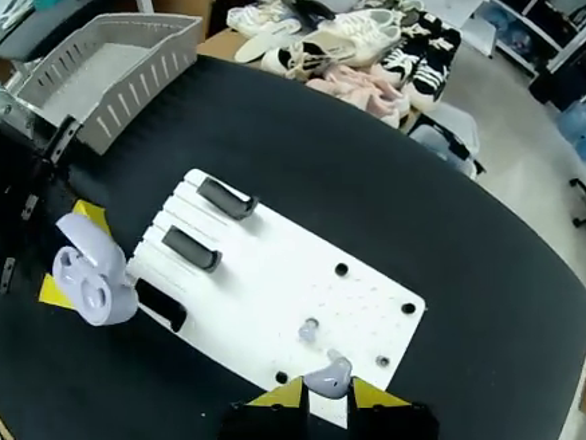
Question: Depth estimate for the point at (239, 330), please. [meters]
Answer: 0.250

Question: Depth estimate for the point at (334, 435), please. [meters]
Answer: 0.220

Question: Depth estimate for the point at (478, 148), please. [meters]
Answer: 1.307

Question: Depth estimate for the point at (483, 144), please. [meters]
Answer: 1.382

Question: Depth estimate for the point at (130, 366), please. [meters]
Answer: 0.237

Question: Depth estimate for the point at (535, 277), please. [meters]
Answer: 0.293

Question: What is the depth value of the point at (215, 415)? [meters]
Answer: 0.225

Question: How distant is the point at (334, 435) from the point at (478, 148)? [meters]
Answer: 1.599

